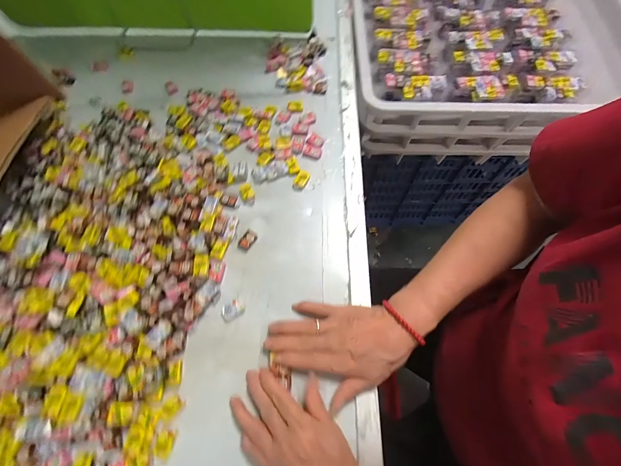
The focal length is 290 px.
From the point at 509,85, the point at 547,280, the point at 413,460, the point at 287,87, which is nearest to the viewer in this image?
the point at 547,280

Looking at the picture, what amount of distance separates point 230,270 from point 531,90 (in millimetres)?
690

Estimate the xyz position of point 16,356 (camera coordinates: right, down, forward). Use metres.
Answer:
(-0.324, 0.136, 0.324)

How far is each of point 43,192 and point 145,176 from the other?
13.7 centimetres

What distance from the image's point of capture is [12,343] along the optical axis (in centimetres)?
33.1

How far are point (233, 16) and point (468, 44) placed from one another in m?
0.506

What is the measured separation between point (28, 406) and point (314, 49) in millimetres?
654

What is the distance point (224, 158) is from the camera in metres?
0.451

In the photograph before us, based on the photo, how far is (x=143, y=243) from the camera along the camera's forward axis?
0.384 metres

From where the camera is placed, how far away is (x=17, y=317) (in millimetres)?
340

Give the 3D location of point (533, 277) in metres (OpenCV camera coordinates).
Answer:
(0.189, 0.037, 0.250)

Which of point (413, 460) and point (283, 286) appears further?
point (413, 460)

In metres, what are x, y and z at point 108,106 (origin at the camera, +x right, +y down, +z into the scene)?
(-0.345, -0.216, 0.503)

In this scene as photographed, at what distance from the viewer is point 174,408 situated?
31.8 centimetres

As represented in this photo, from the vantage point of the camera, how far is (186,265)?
0.366 meters

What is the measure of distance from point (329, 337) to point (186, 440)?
18.3 centimetres

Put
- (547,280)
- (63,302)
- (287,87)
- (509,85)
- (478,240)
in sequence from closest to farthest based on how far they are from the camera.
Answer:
(547,280) → (478,240) → (63,302) → (287,87) → (509,85)

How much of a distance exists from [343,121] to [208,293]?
0.335 meters

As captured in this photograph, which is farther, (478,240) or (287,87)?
(287,87)

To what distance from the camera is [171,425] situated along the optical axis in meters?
0.315

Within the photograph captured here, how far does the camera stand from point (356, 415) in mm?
323

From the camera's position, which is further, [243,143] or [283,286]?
[243,143]

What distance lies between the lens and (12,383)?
1.020 ft
